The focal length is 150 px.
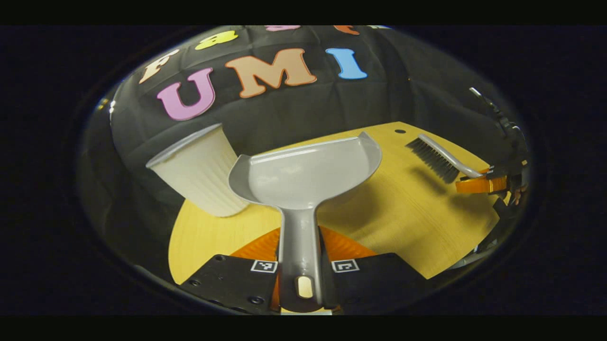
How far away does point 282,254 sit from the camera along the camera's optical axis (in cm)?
9.1

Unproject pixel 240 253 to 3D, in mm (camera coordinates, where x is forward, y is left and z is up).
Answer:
(85, 43, -62)

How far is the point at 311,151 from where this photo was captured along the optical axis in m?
0.230

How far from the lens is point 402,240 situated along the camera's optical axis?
178mm

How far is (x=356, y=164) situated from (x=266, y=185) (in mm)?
129

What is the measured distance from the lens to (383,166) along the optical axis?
1.165 feet

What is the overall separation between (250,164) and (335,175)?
142mm

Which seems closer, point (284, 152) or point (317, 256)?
point (317, 256)

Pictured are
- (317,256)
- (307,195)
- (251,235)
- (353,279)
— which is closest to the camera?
(353,279)

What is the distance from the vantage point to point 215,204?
0.927 feet

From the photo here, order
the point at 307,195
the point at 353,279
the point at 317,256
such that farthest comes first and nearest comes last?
the point at 307,195, the point at 317,256, the point at 353,279

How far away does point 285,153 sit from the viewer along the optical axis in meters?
0.237

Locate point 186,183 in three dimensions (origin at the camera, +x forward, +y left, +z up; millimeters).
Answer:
(220, 215, -21)

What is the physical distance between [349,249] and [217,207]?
0.297m

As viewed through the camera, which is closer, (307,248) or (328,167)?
(307,248)

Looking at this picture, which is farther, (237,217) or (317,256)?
(237,217)

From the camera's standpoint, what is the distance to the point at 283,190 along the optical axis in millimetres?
199

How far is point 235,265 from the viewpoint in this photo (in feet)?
0.212

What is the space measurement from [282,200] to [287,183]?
0.030 meters

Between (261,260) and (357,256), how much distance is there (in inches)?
2.40

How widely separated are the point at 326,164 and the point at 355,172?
0.044m

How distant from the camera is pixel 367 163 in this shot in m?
0.186

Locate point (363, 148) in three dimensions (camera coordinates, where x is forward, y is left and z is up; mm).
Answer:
(203, -88, 42)
